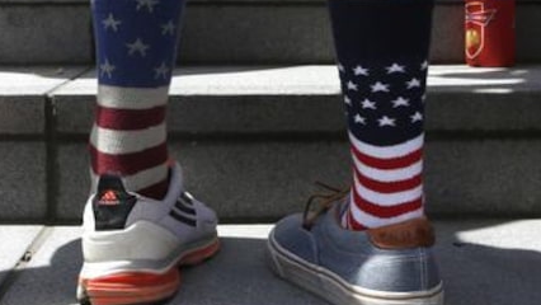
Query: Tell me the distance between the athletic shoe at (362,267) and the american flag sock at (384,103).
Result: 0.16 metres
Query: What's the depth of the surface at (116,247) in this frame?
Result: 1.50 metres
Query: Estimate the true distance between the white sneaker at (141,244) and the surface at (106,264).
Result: 0.04 metres
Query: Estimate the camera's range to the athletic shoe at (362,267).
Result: 1.47 metres
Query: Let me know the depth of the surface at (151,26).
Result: 1.52 metres
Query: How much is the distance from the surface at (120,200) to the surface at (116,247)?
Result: 0.05 metres
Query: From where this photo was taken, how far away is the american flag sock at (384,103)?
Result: 1.46 metres
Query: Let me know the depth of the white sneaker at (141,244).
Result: 1.51 metres
